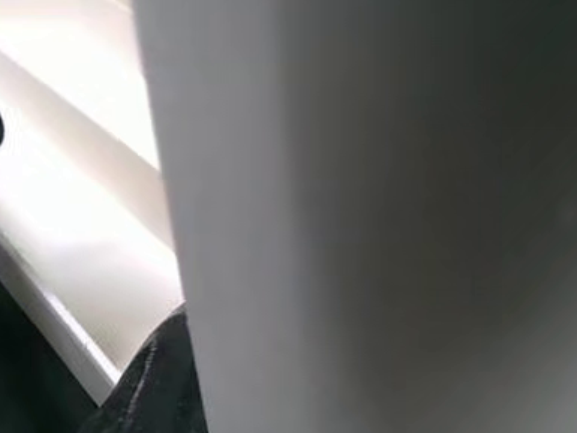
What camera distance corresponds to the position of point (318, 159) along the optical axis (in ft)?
0.15

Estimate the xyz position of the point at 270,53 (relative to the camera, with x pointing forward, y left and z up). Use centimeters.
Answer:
(4.5, 0.1, 1.2)

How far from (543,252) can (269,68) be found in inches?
1.02

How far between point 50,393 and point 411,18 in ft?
0.50

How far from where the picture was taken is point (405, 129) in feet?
0.15

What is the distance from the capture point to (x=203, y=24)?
4.7 centimetres

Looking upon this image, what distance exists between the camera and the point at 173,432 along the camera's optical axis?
0.06 metres

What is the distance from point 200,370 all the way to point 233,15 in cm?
3.2

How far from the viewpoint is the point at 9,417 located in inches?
6.21

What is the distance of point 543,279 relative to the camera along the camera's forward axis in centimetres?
4.9

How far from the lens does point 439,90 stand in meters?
0.04

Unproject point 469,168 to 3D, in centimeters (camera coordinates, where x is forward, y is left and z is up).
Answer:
(4.5, -1.4, 0.4)

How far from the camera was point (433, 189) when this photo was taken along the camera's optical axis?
0.151 feet

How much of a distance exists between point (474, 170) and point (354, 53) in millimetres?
12

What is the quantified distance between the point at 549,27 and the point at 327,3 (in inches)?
0.59

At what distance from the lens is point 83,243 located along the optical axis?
20.2cm

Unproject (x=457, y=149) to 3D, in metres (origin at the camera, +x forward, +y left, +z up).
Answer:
(0.045, -0.013, 0.005)
